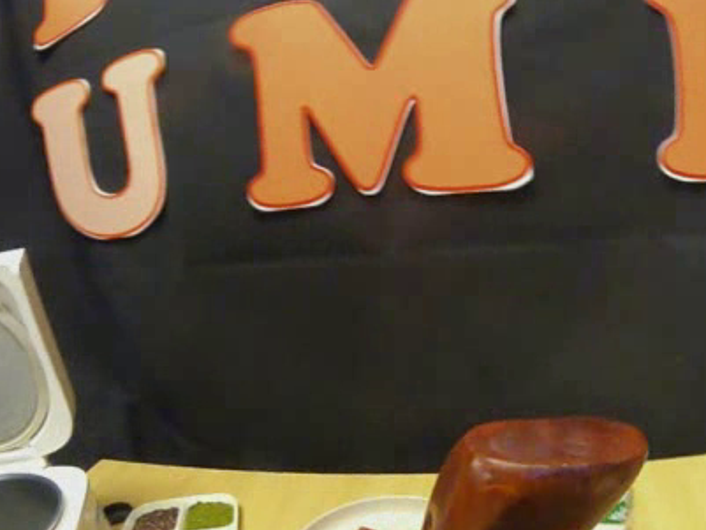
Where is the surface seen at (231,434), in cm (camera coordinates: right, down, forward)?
(-19.9, 29.3, 83.6)

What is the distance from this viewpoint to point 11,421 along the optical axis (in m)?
0.516

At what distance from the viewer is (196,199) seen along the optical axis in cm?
76.5

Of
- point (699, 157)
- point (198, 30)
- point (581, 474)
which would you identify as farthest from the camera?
point (198, 30)

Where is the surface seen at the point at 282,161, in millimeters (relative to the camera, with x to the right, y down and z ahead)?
(-94, -153, 720)

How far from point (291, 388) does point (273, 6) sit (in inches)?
23.65

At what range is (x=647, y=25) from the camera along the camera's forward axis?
1.828 ft

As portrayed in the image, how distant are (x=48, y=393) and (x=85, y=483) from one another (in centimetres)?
11.0

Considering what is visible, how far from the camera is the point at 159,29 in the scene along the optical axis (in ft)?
2.375

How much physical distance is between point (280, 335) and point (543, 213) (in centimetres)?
39.6

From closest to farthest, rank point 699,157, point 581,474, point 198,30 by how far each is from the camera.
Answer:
point 581,474 → point 699,157 → point 198,30

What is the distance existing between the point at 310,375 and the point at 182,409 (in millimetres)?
242

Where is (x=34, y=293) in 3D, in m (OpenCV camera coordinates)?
(-0.319, 0.022, 0.495)

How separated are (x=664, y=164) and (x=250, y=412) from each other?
27.27 inches

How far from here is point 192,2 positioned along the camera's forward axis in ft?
2.317

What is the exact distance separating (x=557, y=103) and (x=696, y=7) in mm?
239

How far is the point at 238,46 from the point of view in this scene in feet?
2.308

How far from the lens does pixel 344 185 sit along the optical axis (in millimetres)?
706

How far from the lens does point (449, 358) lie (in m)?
0.714

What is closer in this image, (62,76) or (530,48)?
(530,48)

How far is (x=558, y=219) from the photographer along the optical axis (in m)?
0.636

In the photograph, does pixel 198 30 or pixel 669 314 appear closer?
pixel 669 314

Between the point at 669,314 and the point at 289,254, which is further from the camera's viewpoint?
the point at 289,254
